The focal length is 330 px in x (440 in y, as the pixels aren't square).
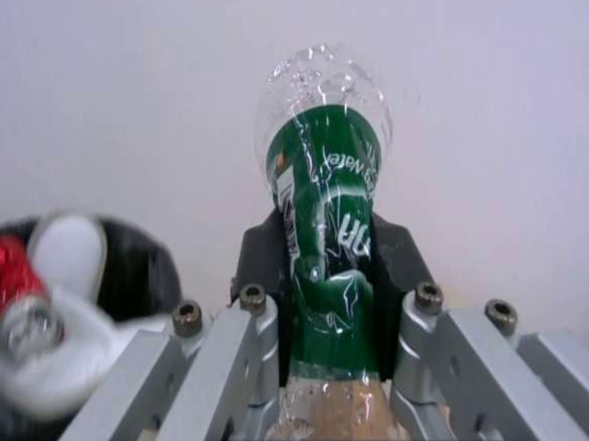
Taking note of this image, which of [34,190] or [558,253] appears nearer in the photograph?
[558,253]

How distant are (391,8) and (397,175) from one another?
0.186 m

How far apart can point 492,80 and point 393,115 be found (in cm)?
13.8

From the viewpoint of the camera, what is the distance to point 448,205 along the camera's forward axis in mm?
529

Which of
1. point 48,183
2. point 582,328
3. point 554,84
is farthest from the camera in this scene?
point 48,183

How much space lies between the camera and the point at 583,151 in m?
0.471

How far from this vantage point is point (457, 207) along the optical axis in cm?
52.7

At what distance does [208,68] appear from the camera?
554 millimetres

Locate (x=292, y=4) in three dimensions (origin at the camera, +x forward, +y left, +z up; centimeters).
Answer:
(50.2, 0.3, 24.5)

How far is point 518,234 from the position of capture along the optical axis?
0.518 meters

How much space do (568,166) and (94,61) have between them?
2.574 feet

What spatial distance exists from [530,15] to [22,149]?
0.915m

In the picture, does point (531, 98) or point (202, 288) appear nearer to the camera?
point (531, 98)

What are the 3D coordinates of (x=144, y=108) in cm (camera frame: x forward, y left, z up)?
(59.8, 27.1, 15.3)

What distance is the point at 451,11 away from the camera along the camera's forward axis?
46.1 cm

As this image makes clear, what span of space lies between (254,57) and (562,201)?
0.499 m

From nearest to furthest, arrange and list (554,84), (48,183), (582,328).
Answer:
(554,84)
(582,328)
(48,183)

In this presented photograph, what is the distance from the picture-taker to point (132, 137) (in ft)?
2.027

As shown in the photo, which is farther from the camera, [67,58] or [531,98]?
[67,58]

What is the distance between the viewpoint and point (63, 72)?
61.4 cm

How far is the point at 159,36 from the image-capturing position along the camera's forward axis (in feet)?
1.832

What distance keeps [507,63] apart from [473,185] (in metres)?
0.135

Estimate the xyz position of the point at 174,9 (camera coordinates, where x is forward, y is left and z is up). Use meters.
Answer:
(0.541, 0.196, 0.260)
